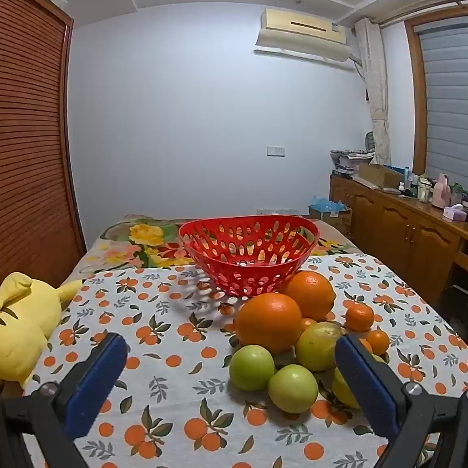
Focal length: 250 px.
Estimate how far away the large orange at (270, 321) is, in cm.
30.1
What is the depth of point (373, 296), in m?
0.413
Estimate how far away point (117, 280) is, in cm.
48.3
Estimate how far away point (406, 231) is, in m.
1.335
